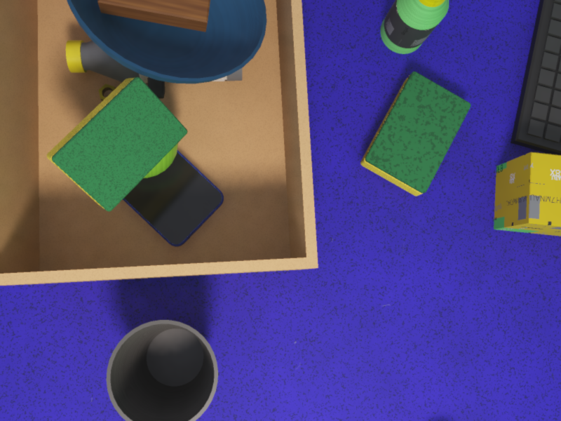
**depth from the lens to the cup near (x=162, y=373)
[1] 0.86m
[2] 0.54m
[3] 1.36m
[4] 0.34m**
2

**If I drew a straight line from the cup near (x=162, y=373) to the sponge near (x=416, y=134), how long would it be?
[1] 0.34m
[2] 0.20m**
1

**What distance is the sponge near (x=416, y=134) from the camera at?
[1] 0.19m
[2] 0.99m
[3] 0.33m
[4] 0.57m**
4

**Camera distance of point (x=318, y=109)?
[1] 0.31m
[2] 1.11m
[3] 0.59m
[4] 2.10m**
3

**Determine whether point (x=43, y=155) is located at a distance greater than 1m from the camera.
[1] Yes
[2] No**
2

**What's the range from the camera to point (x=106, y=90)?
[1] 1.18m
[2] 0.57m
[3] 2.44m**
2

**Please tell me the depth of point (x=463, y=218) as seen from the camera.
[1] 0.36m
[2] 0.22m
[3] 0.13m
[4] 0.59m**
4

